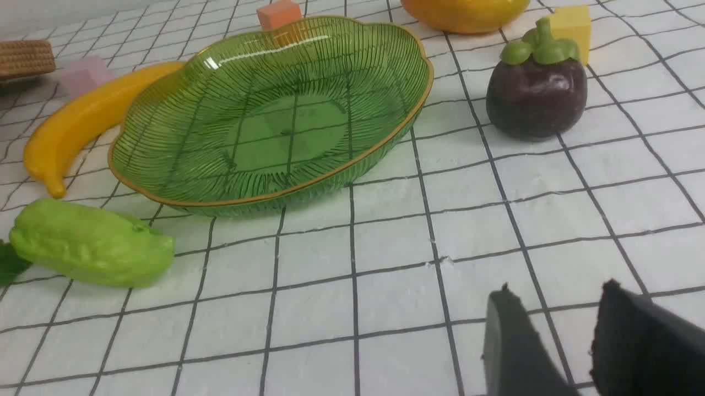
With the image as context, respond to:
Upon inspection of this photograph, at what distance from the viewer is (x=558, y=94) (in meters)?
0.31

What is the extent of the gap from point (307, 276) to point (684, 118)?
0.26 meters

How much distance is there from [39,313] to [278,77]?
27.6 cm

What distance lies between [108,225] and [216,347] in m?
0.10

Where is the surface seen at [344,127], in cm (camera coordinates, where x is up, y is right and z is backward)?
(6.4, -1.5, -40.3)

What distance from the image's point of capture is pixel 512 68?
1.050 ft

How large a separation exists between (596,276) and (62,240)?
303 millimetres

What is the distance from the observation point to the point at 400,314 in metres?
0.26

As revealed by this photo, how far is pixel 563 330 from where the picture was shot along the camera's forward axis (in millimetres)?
239

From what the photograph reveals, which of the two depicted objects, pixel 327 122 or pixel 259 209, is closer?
pixel 259 209

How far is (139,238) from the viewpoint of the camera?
0.29 metres

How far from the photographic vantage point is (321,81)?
463 millimetres

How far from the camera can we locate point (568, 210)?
29.1 cm

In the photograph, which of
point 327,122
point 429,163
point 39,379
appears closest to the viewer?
point 39,379

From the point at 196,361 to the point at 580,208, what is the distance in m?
0.23

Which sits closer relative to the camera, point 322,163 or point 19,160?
point 322,163

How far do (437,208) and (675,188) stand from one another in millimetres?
135

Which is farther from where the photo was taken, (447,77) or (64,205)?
(447,77)

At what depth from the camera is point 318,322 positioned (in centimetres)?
27.2

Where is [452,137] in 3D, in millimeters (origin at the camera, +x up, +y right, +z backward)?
(50, 65, -363)

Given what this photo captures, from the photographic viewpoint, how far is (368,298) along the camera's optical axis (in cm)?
27.6

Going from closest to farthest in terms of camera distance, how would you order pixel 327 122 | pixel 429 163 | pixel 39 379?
pixel 39 379, pixel 429 163, pixel 327 122

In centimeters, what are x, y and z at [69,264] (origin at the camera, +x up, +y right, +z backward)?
(-3.5, -17.5, -29.9)
